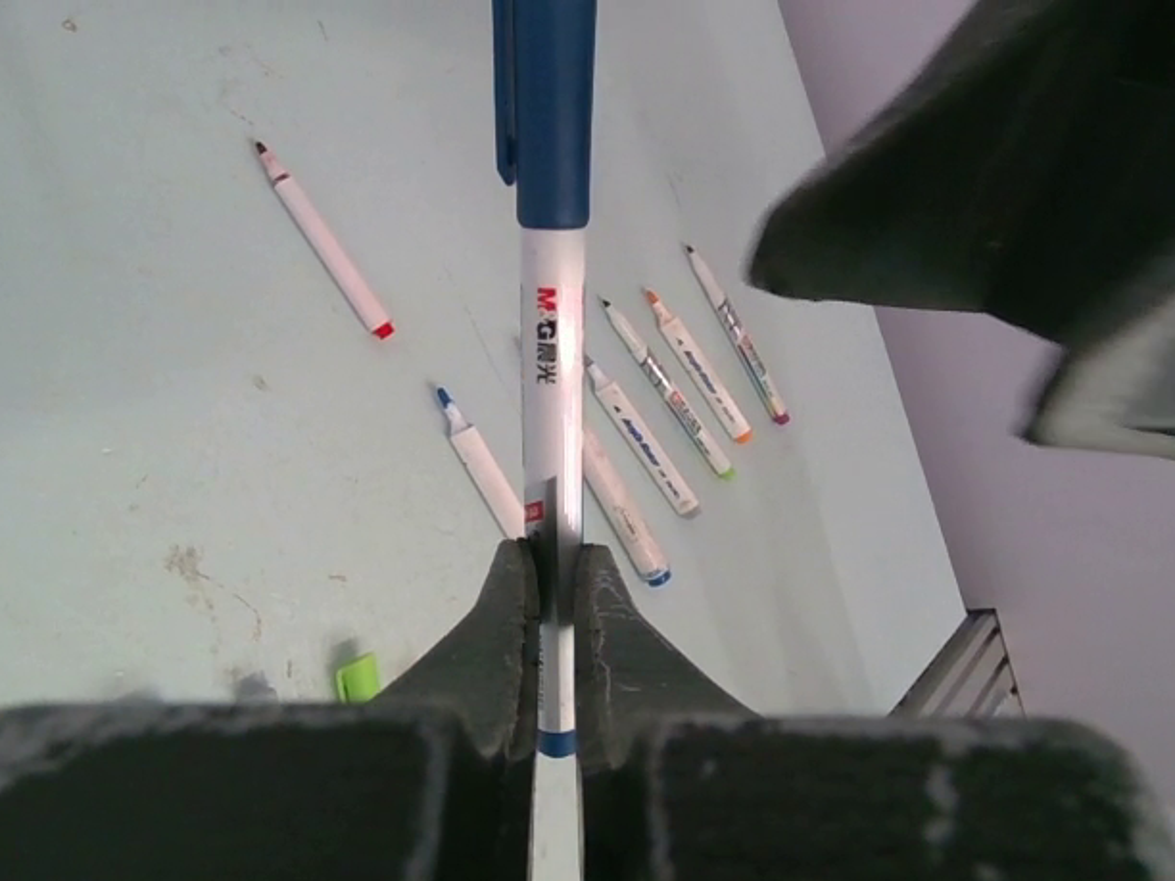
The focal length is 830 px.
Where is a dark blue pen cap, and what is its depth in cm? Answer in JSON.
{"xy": [559, 202], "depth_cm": 10.7}
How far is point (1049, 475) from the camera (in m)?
0.69
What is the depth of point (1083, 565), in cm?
69.5
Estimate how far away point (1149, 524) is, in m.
0.66
